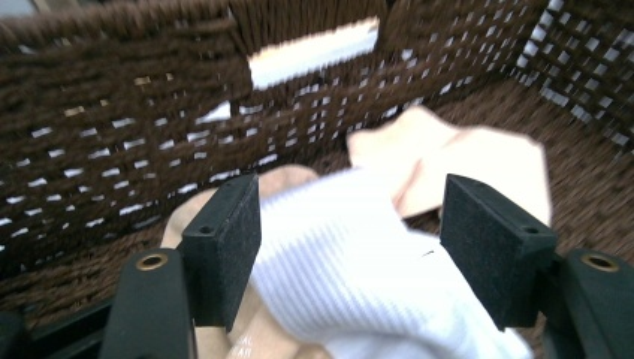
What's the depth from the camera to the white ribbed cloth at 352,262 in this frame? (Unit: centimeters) 13
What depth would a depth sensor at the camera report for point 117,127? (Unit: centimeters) 14
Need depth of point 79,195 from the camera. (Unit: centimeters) 15
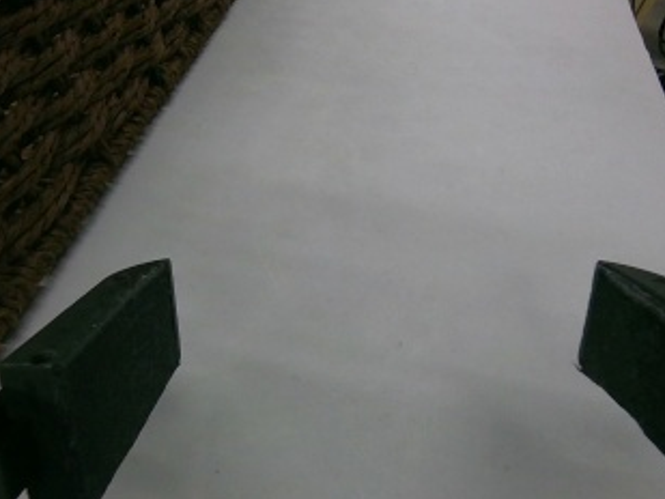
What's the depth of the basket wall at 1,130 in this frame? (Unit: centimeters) 11
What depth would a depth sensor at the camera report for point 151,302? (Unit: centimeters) 8
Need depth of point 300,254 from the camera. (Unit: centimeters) 14
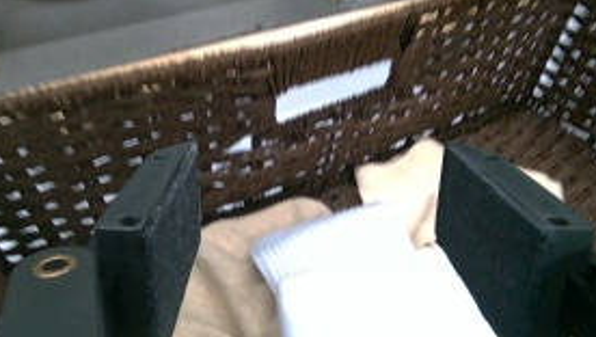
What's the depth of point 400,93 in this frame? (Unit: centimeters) 28
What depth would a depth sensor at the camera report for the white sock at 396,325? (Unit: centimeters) 19
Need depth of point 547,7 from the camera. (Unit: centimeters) 30
